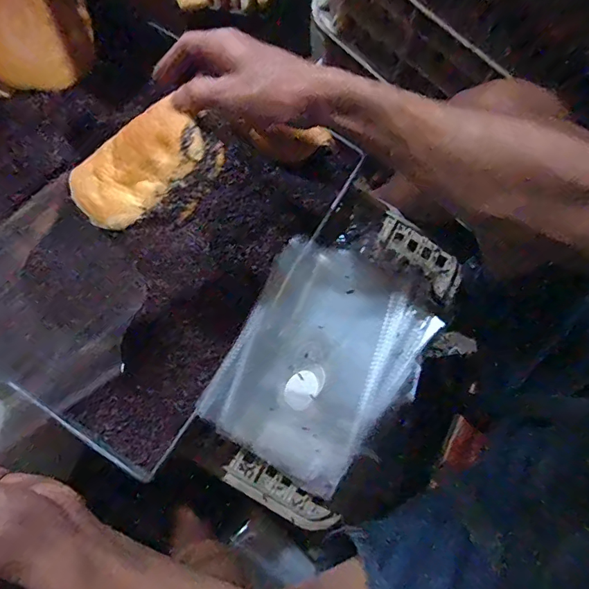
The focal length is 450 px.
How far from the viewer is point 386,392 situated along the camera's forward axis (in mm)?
501

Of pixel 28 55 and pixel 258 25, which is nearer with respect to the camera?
pixel 28 55

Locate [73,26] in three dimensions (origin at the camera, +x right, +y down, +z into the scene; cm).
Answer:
(-26.1, -31.7, 53.2)

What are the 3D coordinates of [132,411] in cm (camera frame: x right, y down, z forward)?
(-18.0, 13.0, 49.8)

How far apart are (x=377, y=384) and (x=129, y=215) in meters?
0.308

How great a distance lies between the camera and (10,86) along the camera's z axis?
51.7cm

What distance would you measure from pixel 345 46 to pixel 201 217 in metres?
0.295

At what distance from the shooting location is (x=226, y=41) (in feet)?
1.119

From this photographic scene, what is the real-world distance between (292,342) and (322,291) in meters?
0.066

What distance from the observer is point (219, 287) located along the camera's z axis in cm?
52.3

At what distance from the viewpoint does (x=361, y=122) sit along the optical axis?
33.4 cm

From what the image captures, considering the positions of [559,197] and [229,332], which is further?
[229,332]

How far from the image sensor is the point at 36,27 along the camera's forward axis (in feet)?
1.663

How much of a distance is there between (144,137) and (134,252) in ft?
0.557

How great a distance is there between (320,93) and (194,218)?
0.774 feet

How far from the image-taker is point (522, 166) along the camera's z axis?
0.298m

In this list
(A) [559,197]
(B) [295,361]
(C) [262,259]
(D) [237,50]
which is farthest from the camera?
(C) [262,259]

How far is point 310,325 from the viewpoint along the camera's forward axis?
1.634ft

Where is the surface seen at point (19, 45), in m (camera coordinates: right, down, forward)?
(-0.307, -0.278, 0.502)

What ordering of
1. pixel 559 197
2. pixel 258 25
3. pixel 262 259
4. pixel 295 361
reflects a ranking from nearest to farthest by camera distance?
1. pixel 559 197
2. pixel 295 361
3. pixel 262 259
4. pixel 258 25

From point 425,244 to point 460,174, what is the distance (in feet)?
0.903

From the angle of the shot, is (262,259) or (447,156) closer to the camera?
(447,156)

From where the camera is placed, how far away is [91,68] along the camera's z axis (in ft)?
1.829
